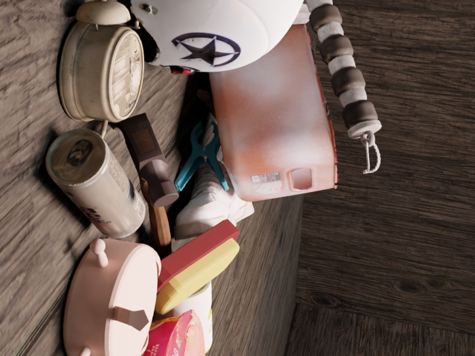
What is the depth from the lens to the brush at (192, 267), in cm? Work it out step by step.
Edges: (157, 293), (239, 233)
True size across the view ≈ 13.0 cm
Apparent size = √((239 − 157)² + (293 − 233)²) = 102 px
Focal length ≈ 630 px
Distance = focal length × true size / apparent size = 630 × 13.0 / 102 = 80.3 cm
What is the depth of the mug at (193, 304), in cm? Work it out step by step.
Edges: (208, 282), (208, 352)
True size across the view ≈ 9.7 cm
Apparent size = 352 − 282 = 70 px
Distance = focal length × true size / apparent size = 630 × 9.7 / 70 = 87.3 cm
